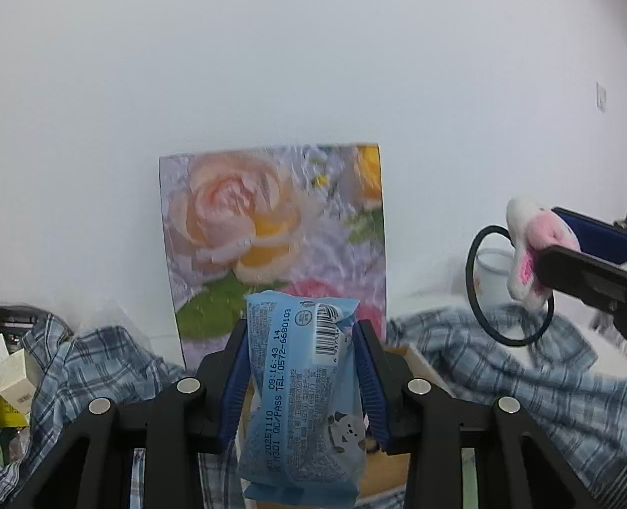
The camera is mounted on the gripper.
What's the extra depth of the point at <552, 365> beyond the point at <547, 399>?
roughly 6.9 cm

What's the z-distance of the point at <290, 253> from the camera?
roughly 39.5 cm

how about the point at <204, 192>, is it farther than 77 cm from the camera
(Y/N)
N

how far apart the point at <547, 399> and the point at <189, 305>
roughly 49.7 cm

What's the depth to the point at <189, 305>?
roughly 37.6 cm

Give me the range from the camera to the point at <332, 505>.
roughly 8.3 cm

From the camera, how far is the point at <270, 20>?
roughly 33.5 cm

